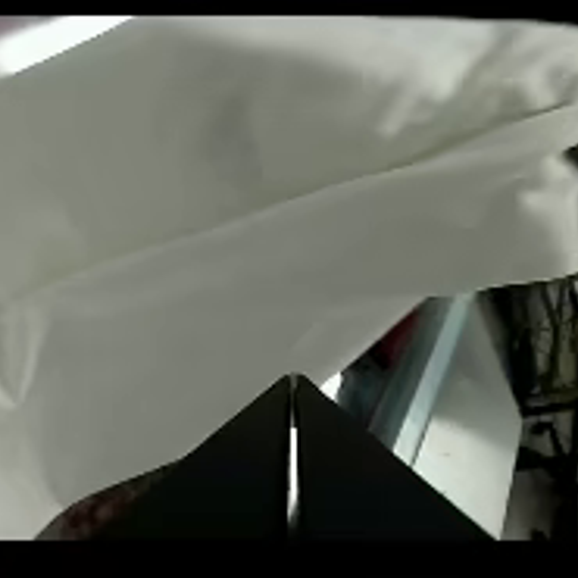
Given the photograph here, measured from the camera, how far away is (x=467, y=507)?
0.935 metres

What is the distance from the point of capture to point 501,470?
1068 mm

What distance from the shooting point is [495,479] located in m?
1.038

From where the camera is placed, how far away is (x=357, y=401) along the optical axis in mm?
752

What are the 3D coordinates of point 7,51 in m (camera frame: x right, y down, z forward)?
(-0.158, -0.134, 0.423)

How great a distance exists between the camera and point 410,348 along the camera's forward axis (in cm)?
89.2

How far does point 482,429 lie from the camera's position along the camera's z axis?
3.394 feet

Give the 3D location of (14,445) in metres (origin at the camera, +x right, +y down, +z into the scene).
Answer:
(-0.137, 0.078, 0.375)

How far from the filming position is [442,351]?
37.59 inches

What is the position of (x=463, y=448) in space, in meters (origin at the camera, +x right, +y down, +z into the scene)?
(0.224, 0.205, 0.962)

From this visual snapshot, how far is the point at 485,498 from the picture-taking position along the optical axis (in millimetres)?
996

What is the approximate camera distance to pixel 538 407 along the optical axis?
3244mm

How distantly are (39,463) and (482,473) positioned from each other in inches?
29.53

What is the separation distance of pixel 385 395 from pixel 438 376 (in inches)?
5.57
